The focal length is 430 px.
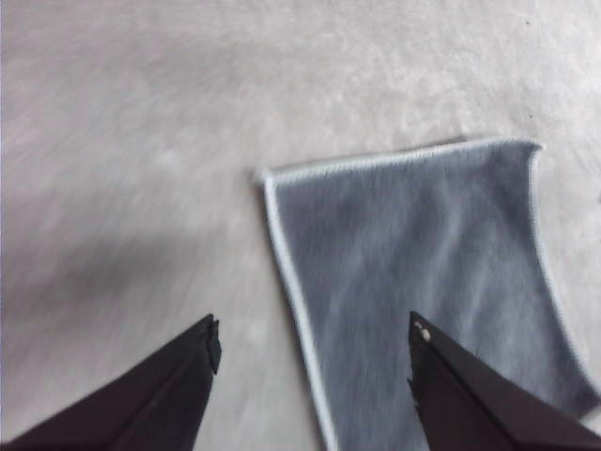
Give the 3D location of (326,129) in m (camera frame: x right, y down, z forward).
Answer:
(0.008, -0.059, 0.262)

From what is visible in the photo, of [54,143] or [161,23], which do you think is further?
[161,23]

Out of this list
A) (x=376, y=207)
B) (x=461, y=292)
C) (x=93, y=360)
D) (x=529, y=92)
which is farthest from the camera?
(x=529, y=92)

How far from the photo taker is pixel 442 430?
0.324ft

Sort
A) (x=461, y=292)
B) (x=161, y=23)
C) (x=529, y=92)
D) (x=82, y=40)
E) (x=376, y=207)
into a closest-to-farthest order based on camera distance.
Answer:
(x=82, y=40), (x=161, y=23), (x=376, y=207), (x=461, y=292), (x=529, y=92)

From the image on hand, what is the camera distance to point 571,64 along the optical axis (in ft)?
1.749

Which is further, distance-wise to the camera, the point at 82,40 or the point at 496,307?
the point at 496,307

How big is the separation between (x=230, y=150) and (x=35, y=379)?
0.418ft

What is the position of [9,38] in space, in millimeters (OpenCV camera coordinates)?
(-122, -75, 171)

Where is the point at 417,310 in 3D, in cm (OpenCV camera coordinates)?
(6.6, 5.4, 27.1)

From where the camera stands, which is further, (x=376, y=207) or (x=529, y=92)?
(x=529, y=92)

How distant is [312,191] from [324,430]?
125 millimetres

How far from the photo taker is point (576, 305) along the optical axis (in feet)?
1.295

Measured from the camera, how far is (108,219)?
0.581 ft

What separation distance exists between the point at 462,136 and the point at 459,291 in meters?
0.131

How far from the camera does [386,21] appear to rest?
1.069 feet

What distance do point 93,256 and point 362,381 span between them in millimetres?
148

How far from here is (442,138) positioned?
1.092 feet

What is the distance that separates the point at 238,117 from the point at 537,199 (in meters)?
0.305

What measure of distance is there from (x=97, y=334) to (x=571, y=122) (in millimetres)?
522

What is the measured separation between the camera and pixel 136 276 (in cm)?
17.8

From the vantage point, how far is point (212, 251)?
0.200 m

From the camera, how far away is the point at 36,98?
172 millimetres
